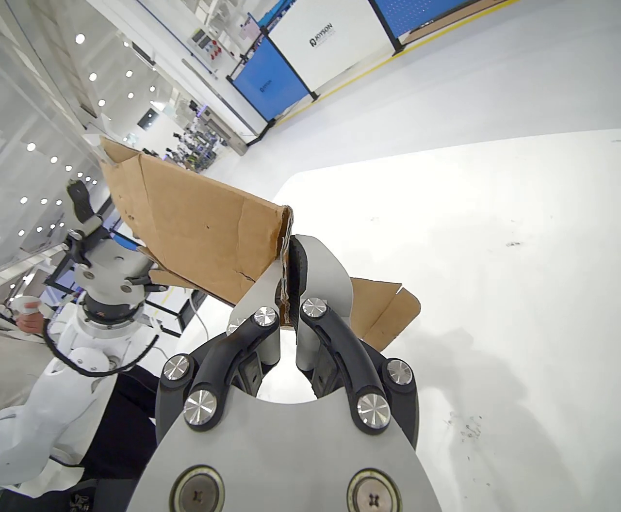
more distant: the surface at (316, 58) or the surface at (485, 230): The surface at (316, 58)
closer to camera (the surface at (299, 199) vs the surface at (328, 19)): The surface at (299, 199)
lens-to-surface at (263, 40) distance: 2.70 m
measured depth of the surface at (234, 93): 3.37 m
depth reading for the surface at (281, 373): 0.32 m
direct distance the surface at (485, 230)–the surface at (328, 19): 3.16 m
